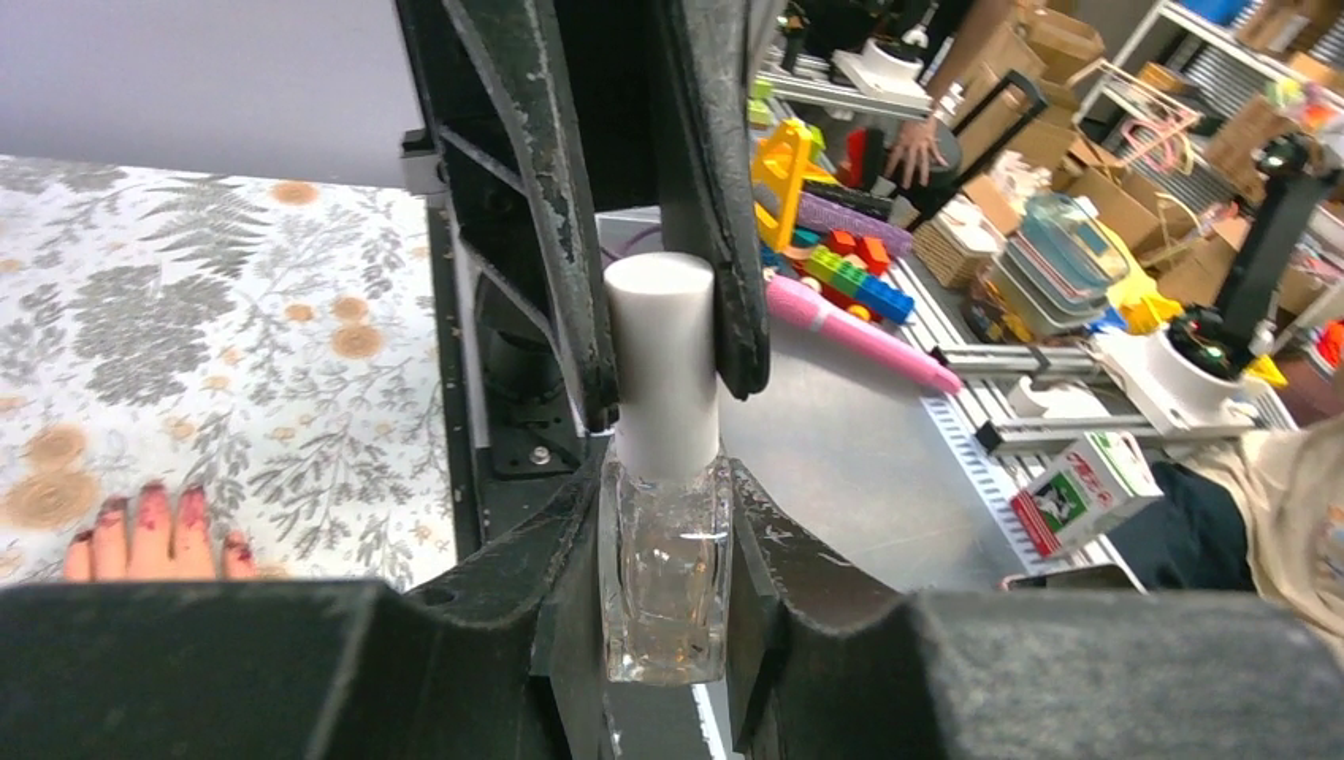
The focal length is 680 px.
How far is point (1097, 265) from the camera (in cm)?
222.3
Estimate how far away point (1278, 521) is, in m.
0.804
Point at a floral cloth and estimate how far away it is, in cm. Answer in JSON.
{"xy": [221, 355], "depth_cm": 52.2}
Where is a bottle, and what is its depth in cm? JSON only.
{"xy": [664, 502], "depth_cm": 10.6}
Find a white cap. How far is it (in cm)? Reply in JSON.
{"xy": [660, 284], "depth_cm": 9.2}
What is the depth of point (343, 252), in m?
0.635
